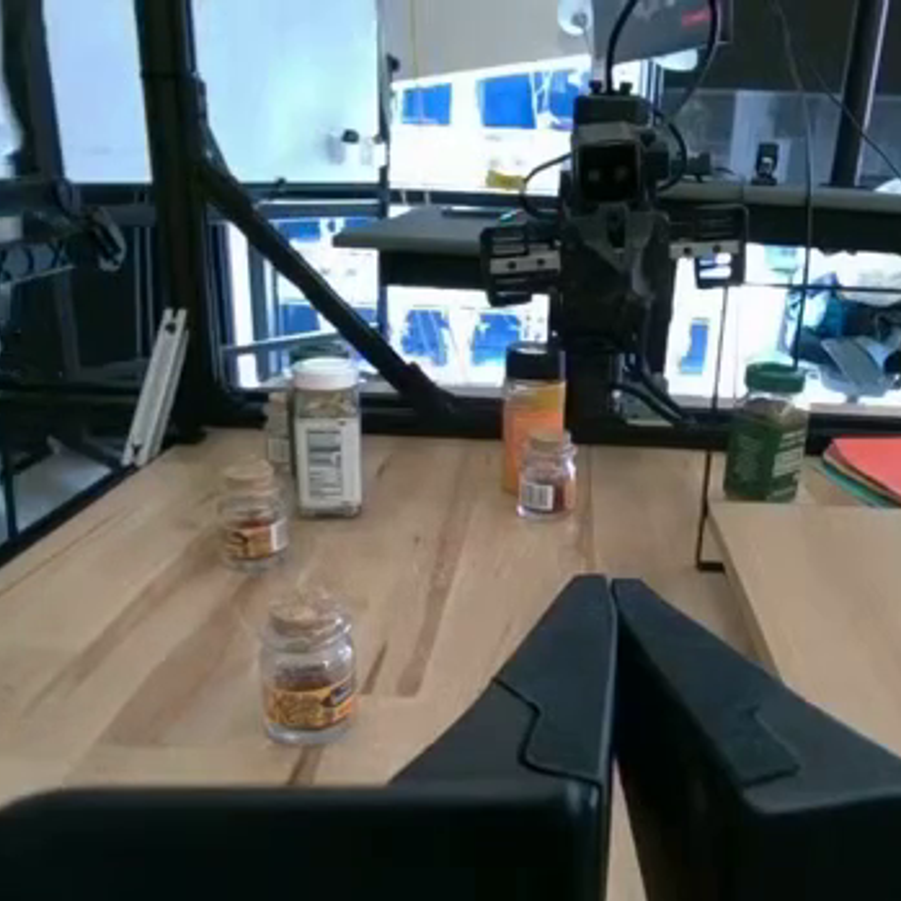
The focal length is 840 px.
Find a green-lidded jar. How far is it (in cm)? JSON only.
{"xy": [770, 416], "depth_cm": 60.1}
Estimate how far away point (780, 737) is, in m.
0.065
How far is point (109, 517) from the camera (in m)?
0.584
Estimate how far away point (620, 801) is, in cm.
33.4
